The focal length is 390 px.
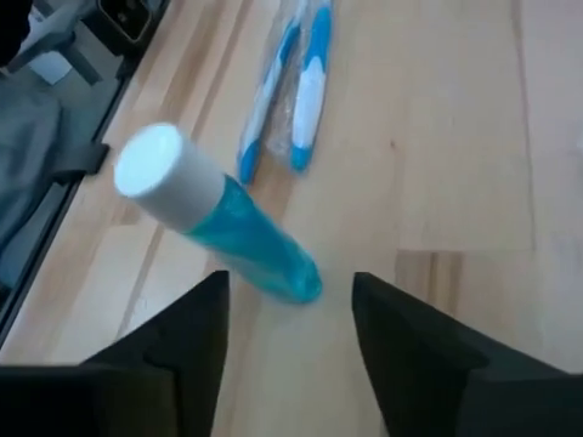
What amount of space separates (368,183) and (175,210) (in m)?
0.10

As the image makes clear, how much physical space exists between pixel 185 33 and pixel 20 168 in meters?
0.47

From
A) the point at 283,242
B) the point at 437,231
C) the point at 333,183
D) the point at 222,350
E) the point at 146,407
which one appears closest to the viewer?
the point at 146,407

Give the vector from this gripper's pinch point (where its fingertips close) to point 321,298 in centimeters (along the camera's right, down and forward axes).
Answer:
(1.1, 1.2, 4.7)

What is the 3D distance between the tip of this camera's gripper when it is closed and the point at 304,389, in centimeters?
5.4

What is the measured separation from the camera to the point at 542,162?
147 mm

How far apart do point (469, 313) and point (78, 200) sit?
0.25 metres

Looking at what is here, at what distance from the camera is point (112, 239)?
231 millimetres

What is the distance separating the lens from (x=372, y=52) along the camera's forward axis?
0.695 ft

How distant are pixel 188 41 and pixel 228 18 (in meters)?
0.04

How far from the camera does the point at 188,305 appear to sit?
8.0cm

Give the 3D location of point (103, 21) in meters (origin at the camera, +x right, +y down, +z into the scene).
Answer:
(-0.153, -0.161, 0.306)

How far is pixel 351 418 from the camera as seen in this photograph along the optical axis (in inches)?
5.17

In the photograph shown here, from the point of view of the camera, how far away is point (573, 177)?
140mm

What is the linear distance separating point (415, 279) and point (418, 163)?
2.01 inches

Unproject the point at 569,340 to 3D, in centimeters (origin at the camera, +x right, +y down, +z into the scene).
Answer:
(7.9, 3.5, 11.9)

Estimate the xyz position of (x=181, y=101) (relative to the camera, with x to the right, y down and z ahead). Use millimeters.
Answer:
(-78, -83, 272)

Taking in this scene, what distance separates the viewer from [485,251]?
14.0 cm

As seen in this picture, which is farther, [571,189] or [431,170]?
[431,170]

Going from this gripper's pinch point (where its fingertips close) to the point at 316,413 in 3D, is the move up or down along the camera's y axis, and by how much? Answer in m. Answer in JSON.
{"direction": "down", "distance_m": 0.048}

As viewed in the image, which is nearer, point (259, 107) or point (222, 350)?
point (222, 350)

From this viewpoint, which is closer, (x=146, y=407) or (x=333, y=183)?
(x=146, y=407)

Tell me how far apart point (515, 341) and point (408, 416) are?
0.07 meters

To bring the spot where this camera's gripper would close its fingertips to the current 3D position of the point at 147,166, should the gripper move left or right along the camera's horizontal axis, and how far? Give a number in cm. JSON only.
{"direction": "left", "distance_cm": 3.5}

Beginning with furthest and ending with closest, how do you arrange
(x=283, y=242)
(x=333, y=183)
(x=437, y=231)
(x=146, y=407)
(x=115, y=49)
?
1. (x=115, y=49)
2. (x=333, y=183)
3. (x=437, y=231)
4. (x=283, y=242)
5. (x=146, y=407)

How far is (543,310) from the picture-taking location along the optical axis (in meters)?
0.12

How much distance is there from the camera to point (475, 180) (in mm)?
154
